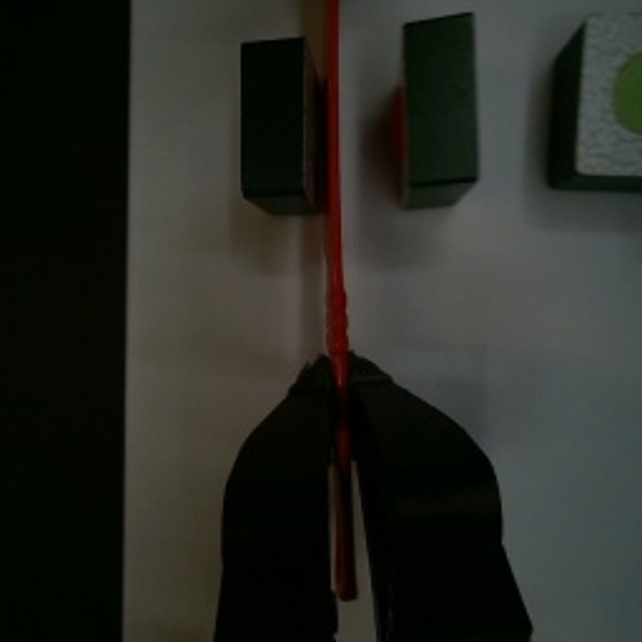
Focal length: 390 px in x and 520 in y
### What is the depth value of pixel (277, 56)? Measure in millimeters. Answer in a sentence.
From the viewpoint of this photo, pixel (277, 56) is 113 millimetres away.

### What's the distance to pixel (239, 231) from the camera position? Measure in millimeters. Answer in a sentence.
In camera coordinates, pixel (239, 231) has a depth of 152 millimetres.

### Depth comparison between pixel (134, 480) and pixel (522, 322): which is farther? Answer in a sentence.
Of pixel (134, 480) and pixel (522, 322), the more distant from the viewpoint is pixel (134, 480).

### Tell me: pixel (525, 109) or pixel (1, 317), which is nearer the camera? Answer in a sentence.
The nearer to the camera, of pixel (525, 109) and pixel (1, 317), is pixel (525, 109).

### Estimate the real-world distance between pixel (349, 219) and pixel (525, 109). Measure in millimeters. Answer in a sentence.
Pixel (349, 219) and pixel (525, 109) are 68 millimetres apart.

